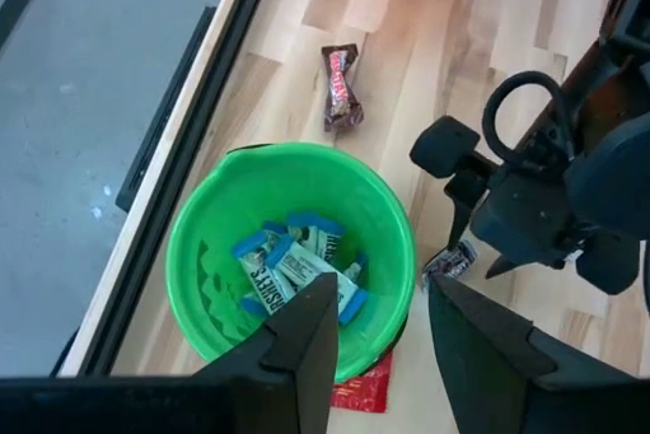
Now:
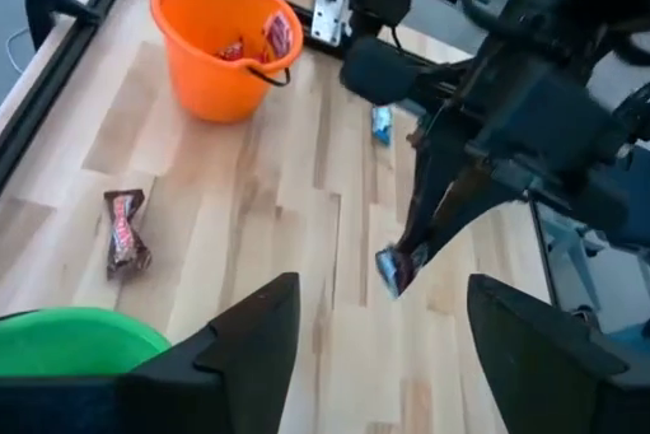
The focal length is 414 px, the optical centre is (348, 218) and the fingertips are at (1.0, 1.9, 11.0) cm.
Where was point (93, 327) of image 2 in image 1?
[322, 163]
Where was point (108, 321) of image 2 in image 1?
[334, 158]
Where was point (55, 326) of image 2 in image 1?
[291, 157]
